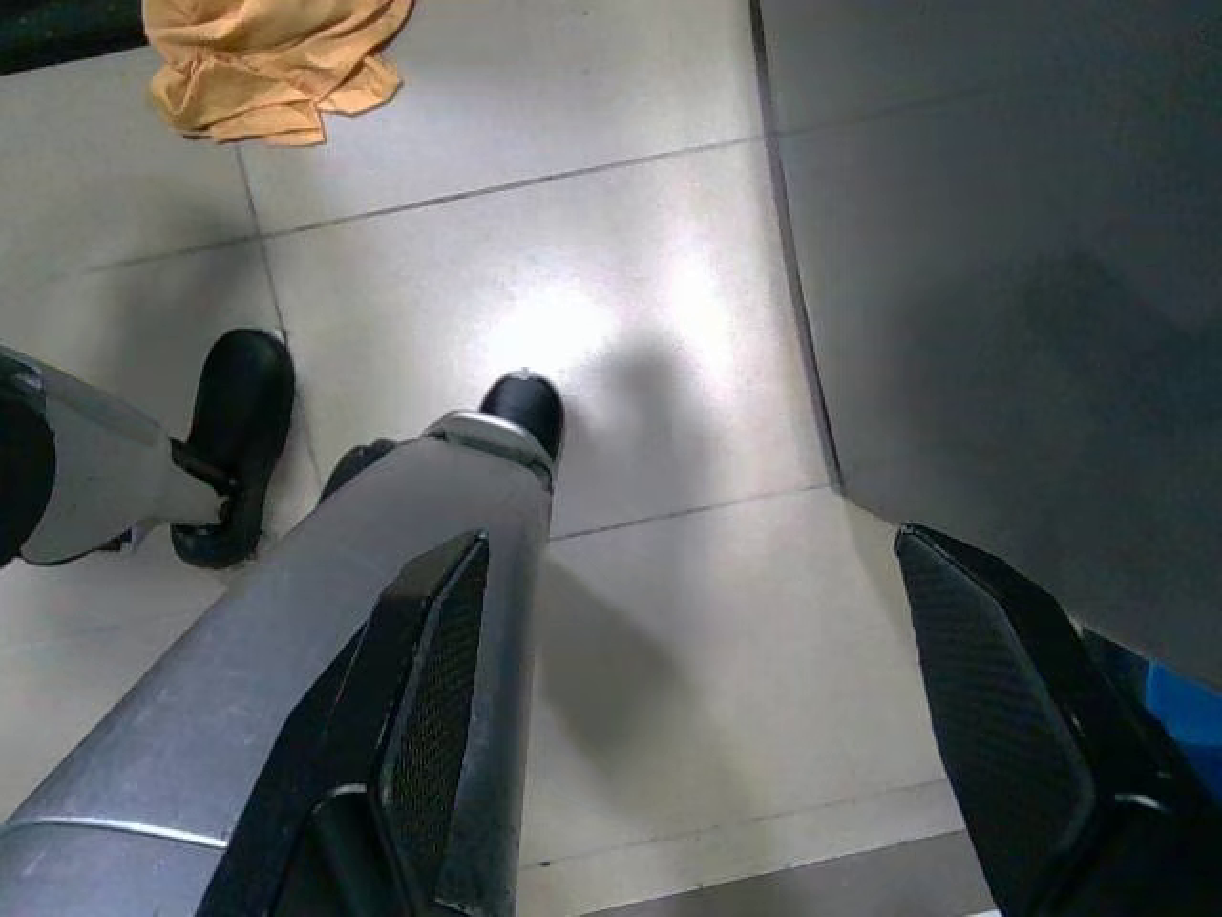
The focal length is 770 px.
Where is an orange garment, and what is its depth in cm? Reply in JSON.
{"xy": [256, 67], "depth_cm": 56.6}
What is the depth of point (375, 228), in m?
0.605
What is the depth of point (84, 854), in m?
0.098
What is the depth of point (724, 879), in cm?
68.8
